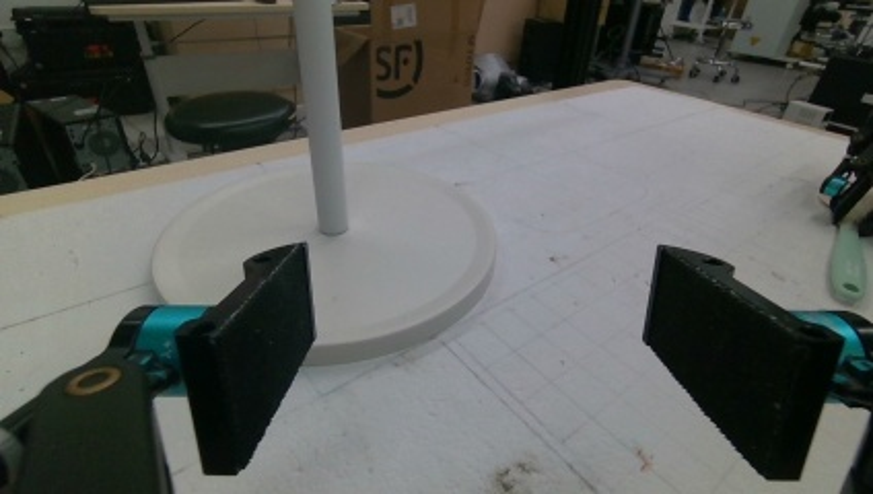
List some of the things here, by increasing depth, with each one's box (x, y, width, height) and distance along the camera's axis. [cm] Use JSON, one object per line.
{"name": "white round base stand", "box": [152, 165, 344, 199], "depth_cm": 27.7}
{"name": "light green handle", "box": [830, 222, 37, 83], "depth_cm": 31.2}
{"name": "black round stool", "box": [165, 91, 129, 61], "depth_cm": 98.9}
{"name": "brown cardboard box", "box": [336, 0, 148, 128], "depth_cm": 159.8}
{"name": "brown cardboard box", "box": [159, 16, 131, 38], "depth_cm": 189.9}
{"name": "brown cardboard box", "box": [787, 41, 28, 19], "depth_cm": 364.2}

